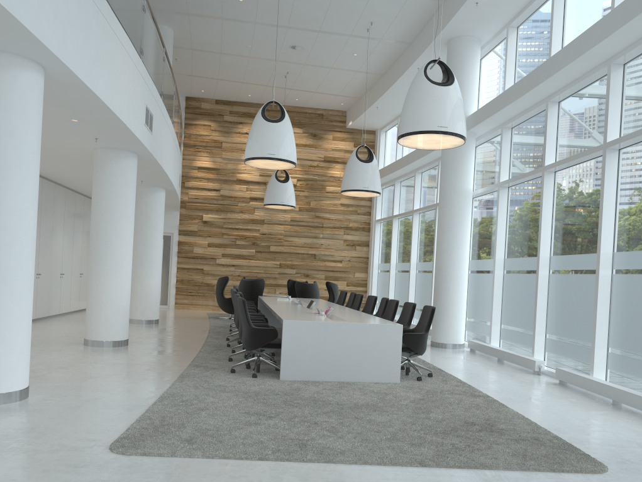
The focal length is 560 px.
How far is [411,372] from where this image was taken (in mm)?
7678

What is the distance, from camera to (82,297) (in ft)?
49.0

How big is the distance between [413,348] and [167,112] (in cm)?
683

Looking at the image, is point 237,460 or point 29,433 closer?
point 237,460

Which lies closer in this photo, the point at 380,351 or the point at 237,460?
the point at 237,460

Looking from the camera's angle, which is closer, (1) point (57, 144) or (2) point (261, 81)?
(1) point (57, 144)

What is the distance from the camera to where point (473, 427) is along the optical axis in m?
4.89

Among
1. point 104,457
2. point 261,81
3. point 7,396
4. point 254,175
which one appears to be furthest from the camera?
point 254,175

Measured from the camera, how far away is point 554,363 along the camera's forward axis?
8.34 metres

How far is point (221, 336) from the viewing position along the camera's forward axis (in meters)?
10.8

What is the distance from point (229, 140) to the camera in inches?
709

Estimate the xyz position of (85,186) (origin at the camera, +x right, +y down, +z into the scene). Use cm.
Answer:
(-555, -128, 1329)

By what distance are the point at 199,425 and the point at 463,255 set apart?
764cm

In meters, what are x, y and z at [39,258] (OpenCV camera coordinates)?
(-6.03, 0.37, 11.93)

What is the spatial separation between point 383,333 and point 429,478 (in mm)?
3301

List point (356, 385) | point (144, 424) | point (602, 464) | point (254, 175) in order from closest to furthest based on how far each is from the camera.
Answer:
point (602, 464), point (144, 424), point (356, 385), point (254, 175)

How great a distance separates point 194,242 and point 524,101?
11.4 metres

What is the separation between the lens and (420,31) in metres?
12.4

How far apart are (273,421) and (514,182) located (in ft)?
22.7

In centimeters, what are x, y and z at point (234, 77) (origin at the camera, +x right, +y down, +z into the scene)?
(-240, -455, 1591)

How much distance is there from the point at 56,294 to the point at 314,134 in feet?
30.4

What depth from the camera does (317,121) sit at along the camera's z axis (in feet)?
60.3

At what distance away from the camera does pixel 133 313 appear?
12.4 metres
